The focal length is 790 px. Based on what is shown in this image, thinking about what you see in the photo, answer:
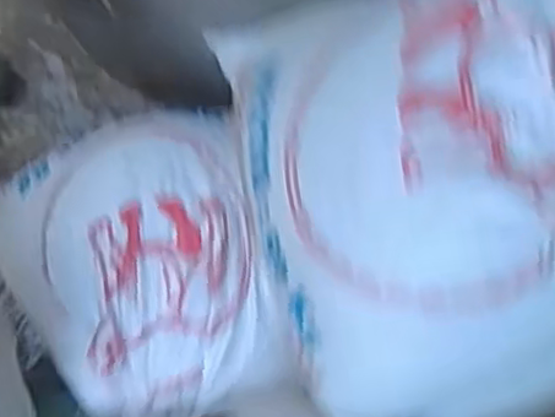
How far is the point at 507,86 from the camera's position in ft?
2.429

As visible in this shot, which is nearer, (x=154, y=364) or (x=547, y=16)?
(x=547, y=16)

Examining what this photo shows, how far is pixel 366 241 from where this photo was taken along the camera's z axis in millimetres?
760

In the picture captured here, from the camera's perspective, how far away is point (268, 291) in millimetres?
1055

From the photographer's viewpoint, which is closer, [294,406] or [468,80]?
[468,80]

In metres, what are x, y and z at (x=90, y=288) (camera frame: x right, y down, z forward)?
(-0.256, 0.109, 1.082)

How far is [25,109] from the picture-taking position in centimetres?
131.0

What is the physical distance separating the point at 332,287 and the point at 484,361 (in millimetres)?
196

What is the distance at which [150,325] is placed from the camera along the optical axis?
1.058 m

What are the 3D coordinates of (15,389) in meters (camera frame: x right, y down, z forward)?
(-0.351, 0.242, 1.067)

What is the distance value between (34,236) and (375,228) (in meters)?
0.573

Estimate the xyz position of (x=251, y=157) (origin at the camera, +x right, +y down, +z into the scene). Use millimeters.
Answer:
(-28, -55, 855)

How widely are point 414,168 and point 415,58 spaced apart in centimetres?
12.9

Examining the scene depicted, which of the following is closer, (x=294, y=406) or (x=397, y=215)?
(x=397, y=215)

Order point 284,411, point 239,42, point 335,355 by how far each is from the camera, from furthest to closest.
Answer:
point 284,411 → point 239,42 → point 335,355

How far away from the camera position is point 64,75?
1.314m

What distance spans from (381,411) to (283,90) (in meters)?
0.363

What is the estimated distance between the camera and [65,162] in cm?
114.2

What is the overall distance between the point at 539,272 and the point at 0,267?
0.782m

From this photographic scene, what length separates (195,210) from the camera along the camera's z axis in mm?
1049

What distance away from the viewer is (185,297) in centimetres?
104.4

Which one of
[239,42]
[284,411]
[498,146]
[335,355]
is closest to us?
[498,146]

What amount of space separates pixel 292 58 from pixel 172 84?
44.4cm
